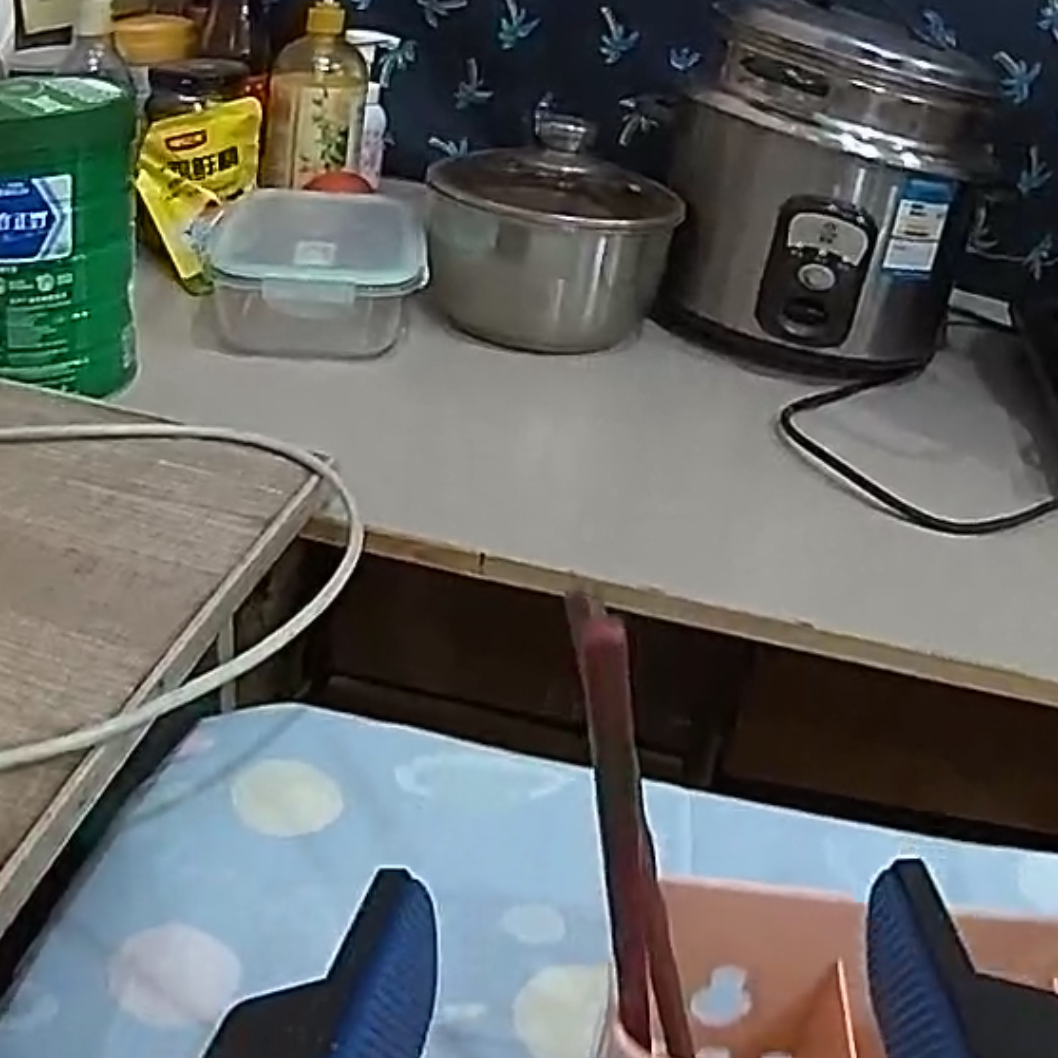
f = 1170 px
**Sorting the image centre and the rice cooker by x descending, which comes first, the centre or the object?**
the object

**Would the rice cooker survive a crop that discards the left half of the image?**
yes

